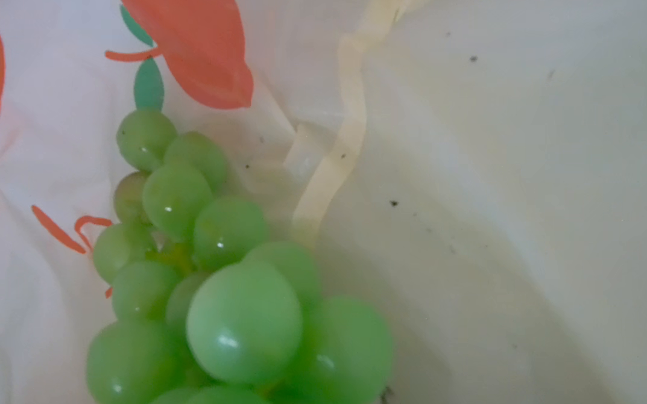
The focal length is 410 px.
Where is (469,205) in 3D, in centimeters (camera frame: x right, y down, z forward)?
(3.5, 0.2, 10.3)

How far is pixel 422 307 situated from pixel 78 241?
0.124m

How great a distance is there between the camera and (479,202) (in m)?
0.102

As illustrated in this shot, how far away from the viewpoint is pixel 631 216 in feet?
0.302

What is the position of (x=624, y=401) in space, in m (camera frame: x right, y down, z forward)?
(0.062, 0.039, 0.087)

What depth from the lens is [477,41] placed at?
0.354 feet

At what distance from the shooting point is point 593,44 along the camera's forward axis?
100 mm

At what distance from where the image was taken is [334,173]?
0.116 meters

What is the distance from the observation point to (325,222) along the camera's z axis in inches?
4.50

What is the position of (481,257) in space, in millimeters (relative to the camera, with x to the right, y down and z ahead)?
(37, 13, 100)

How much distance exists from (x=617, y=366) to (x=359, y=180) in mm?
69

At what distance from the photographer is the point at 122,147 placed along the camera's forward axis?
4.86 inches

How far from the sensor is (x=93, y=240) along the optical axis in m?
0.140

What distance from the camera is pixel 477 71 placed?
107mm

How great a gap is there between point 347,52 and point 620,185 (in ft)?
0.232
